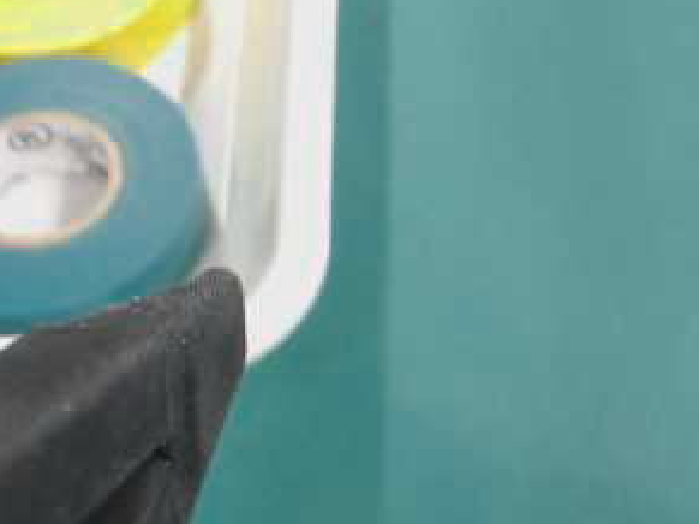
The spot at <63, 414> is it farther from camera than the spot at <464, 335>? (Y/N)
N.
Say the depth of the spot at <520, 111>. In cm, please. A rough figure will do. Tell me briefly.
Maybe 38 cm.
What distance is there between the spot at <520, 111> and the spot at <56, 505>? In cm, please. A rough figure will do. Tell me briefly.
Somewhere around 27 cm.
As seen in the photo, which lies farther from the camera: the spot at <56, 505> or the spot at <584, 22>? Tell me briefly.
My answer is the spot at <584, 22>.
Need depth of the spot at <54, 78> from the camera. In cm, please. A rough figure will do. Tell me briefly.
Somewhere near 36 cm.
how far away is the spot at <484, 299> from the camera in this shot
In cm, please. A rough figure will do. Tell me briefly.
Roughly 35 cm from the viewpoint.
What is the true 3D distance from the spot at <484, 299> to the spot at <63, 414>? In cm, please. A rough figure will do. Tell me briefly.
I'd say 23 cm.
